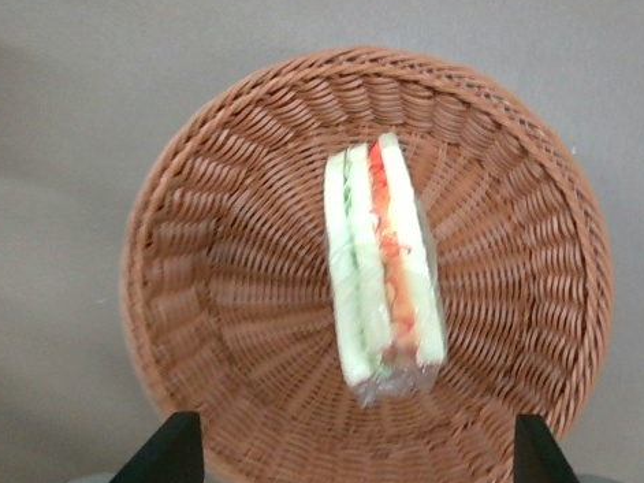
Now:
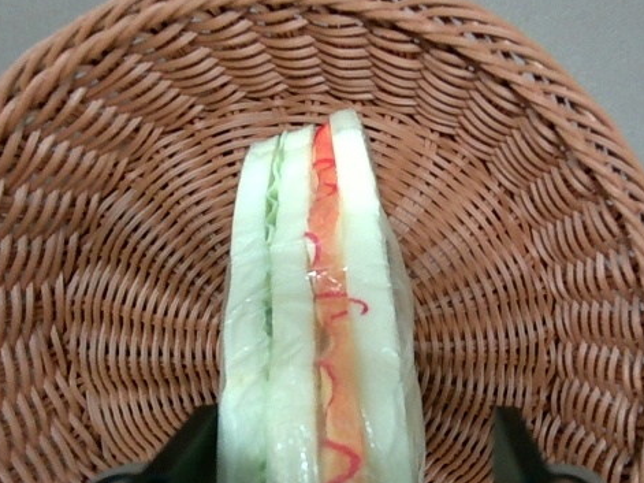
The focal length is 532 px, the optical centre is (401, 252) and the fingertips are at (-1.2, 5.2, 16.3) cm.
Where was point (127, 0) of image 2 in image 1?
[257, 77]
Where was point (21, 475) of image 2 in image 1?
[189, 377]
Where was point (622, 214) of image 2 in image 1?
[563, 191]
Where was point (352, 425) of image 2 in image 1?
[407, 308]
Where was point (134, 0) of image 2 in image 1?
[261, 76]
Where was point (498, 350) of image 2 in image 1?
[493, 286]
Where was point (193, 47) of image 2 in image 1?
[292, 100]
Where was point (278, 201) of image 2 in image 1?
[351, 193]
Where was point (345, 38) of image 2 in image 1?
[385, 90]
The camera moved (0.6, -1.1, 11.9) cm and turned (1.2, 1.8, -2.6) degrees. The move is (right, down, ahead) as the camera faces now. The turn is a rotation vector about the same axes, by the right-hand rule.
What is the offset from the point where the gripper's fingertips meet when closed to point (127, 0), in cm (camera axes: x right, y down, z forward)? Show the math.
In image 1: (257, 77)
Lens distortion: small
With the camera's turn undone = (257, 77) rotated by (-1.2, -1.8, 2.6) degrees = (248, 81)
Parallax in x = 248 − 127 = 121 px
Pixels from centre = 248 − 401 = -153 px
Depth = (focal length × move right − pixels from centre × move ahead) / parallax = (532 × 0.6 − (-153) × 11.9) / 121 = (319.2 − (-1820.7)) / 121 = 2139.9 / 121 = 17.7 cm
Right of the camera = (x − centre x) × depth / focal length = (127 − 401) × 17.7 / 532 = -9.1 cm
Down from the camera = (y − centre y) × depth / focal length = (0 − 252) × 17.7 / 532 = -8.4 cm
From the fingertips = (right, down, depth) − fingertips = (-9.1, -8.4, 17.7) − (-1.2, 5.2, 16.3) = (-7.9, -13.6, 1.4) cm
If I closed now, would that point be between the fingertips? no
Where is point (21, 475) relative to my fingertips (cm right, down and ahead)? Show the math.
In image 1: (189, 377)
Lens distortion: small
With the camera's turn undone = (189, 377) rotated by (-1.2, -1.8, 2.6) degrees = (162, 380)
Parallax in x = 162 − 21 = 141 px
Pixels from centre = 162 − 401 = -239 px
Depth = (focal length × move right − pixels from centre × move ahead) / parallax = (532 × 0.6 − (-239) × 11.9) / 141 = (319.2 − (-2844.1)) / 141 = 3163.3 / 141 = 22.4 cm
Right of the camera ≈ -16.2 cm
Down from the camera ≈ 9.5 cm
From the fingertips = (right, down, depth) − fingertips = (-16.2, 9.5, 22.4) − (-1.2, 5.2, 16.3) = (-15.0, 4.3, 6.1) cm
If I closed now, would that point be between the fingertips? no
